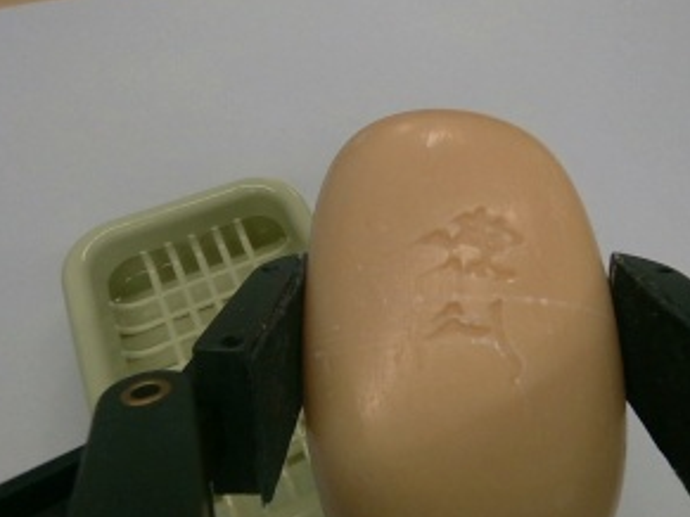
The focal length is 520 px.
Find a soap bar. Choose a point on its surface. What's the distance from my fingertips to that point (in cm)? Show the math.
Where the fingertips would meet: at (449, 295), depth ~ 11.4 cm
Soap bar: at (465, 397), depth ~ 7.5 cm
Forward = object depth - fingertip depth = 7.5 - 11.4 = -3.9 cm
Right of the fingertips ~ -0.1 cm
Down from the fingertips ~ 1.2 cm
Distance = sqrt(forward**2 + right**2 + down**2) = sqrt((-3.9)**2 + (-0.1)**2 + 1.2**2) = 4.1 cm
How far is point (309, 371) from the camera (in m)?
0.085
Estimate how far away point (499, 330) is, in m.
0.079
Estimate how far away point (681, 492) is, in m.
0.181
